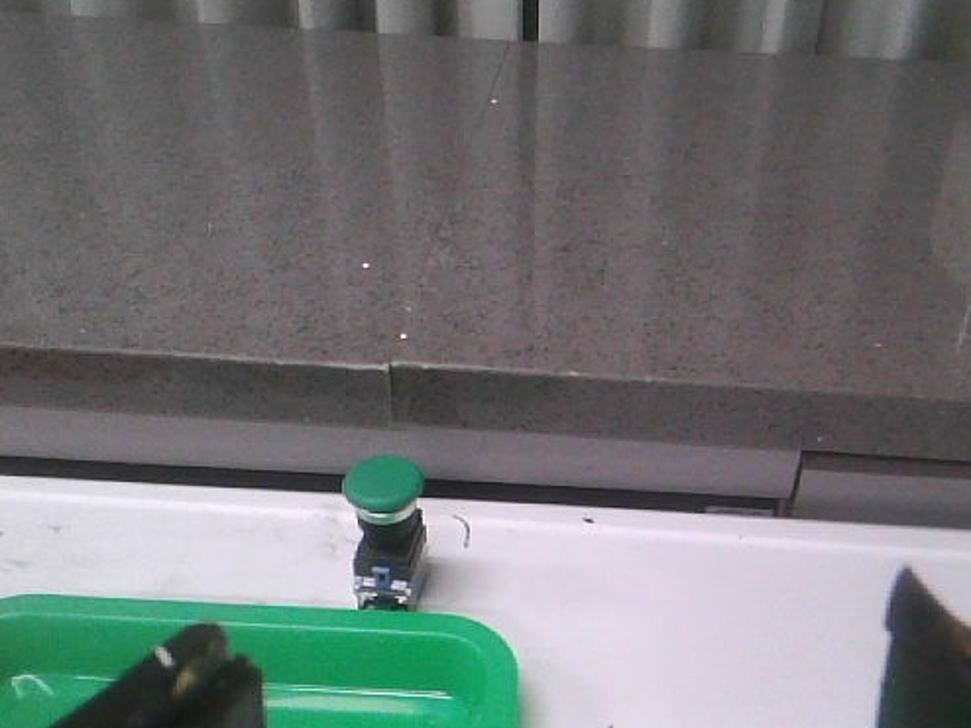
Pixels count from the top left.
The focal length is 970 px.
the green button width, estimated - 3.8 centimeters.
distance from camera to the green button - 45.7 centimeters.
